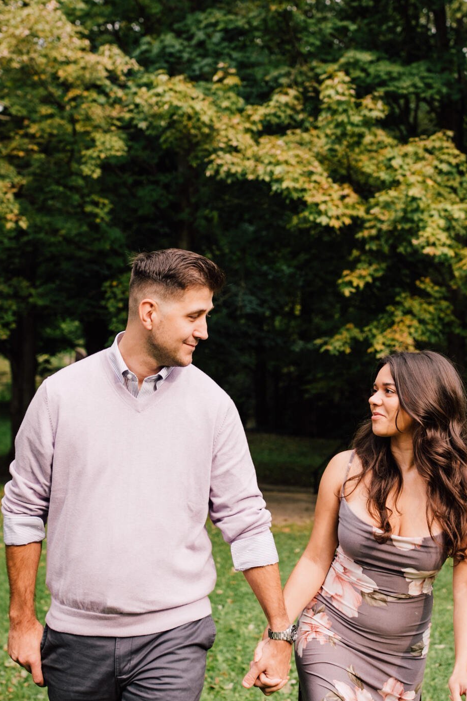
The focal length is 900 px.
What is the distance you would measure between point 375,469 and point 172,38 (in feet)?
42.6

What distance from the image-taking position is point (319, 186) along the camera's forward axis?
12.8 m

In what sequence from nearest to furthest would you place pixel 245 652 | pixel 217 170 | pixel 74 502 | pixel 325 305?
1. pixel 74 502
2. pixel 245 652
3. pixel 217 170
4. pixel 325 305

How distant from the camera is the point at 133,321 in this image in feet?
9.97

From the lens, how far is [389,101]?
14794mm

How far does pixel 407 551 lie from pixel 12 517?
1332mm

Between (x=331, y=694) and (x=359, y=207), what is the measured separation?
1034 cm

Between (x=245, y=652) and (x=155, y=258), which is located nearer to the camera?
(x=155, y=258)

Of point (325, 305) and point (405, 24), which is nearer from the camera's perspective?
point (405, 24)

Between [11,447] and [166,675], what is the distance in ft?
68.1

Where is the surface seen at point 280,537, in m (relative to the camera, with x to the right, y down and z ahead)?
(0.66, 2.59, 12.63)

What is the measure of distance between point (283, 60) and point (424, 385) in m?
12.2

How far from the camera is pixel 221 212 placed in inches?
644

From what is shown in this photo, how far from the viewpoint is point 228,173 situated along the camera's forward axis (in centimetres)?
1367

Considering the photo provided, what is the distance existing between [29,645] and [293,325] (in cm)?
1892

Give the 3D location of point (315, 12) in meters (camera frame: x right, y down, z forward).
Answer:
(1.42, -5.83, 15.12)

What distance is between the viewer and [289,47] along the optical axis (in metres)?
14.6

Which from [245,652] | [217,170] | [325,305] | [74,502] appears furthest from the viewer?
[325,305]

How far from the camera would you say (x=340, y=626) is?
3153 millimetres

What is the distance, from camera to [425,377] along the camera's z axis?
127 inches

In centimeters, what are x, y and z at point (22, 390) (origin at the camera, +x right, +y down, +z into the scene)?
(-441, 82, 1908)

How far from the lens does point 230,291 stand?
16.9 m
